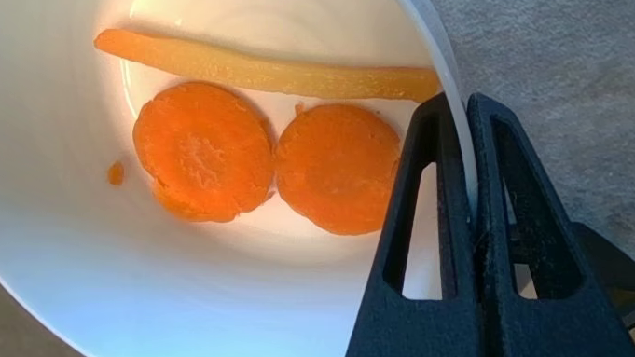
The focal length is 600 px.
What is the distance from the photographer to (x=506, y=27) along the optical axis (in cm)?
67.6

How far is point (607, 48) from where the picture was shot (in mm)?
658

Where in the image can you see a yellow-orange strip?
(264, 69)

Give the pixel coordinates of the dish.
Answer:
(32, 76)

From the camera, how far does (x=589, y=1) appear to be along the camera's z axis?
64.0 centimetres

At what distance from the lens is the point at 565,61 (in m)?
0.678

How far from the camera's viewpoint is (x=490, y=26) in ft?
2.235

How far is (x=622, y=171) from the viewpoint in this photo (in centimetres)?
70.2

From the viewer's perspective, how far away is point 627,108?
26.52 inches
